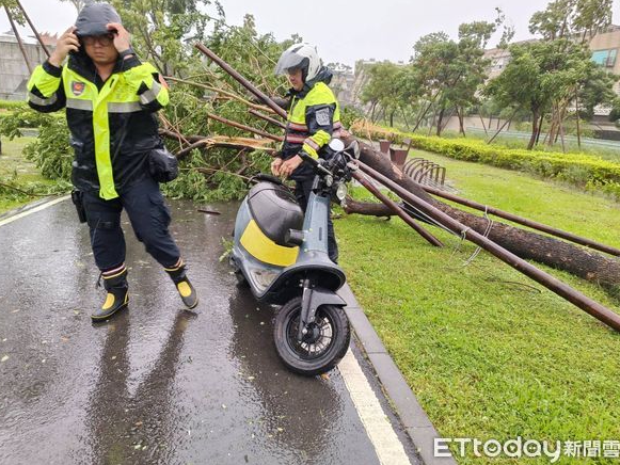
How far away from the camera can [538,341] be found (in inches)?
130

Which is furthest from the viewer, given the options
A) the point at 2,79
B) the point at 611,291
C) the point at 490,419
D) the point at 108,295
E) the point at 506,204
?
the point at 2,79

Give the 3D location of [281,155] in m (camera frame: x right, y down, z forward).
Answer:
(-0.27, -0.71, 3.77)

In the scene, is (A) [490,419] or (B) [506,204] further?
(B) [506,204]

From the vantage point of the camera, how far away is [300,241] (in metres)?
2.78

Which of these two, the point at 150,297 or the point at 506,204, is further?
the point at 506,204

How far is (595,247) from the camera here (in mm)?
4800

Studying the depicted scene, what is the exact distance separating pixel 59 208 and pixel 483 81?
26.2 m

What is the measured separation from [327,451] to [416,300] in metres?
2.00

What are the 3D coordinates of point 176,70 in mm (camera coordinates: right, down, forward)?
(-2637, -3196, 8050)

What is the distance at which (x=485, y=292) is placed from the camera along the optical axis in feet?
13.7

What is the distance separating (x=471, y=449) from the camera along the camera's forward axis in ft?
7.13

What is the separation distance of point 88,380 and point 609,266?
16.8ft

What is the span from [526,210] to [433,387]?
276 inches

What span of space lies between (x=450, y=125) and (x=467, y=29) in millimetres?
29014

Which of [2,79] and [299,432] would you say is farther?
[2,79]

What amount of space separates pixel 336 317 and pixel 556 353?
5.99ft

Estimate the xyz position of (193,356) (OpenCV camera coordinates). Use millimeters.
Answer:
(-793, 847, 2791)

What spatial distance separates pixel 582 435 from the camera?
90.5 inches

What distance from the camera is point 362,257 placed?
4896 millimetres

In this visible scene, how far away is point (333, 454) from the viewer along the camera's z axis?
82.4 inches

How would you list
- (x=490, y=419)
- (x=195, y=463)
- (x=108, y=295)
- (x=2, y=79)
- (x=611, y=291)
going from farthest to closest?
(x=2, y=79) > (x=611, y=291) > (x=108, y=295) > (x=490, y=419) > (x=195, y=463)

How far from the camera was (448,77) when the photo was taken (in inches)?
1015
